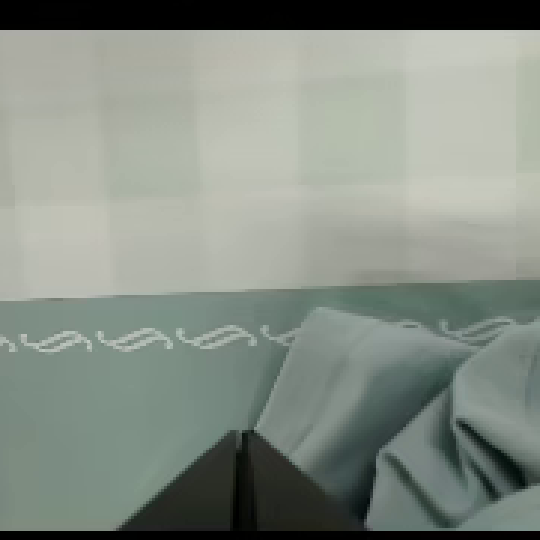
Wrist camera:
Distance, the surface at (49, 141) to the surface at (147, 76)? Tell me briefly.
Roughly 5.0 centimetres in a straight line.

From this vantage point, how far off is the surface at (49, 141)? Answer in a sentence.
The camera is 28.3 centimetres from the surface at (49, 141).

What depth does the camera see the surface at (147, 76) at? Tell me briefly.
Somewhere near 27.5 centimetres.

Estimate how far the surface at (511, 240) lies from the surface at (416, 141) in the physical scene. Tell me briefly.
5.2 centimetres

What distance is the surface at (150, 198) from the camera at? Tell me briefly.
Roughly 28.1 centimetres.

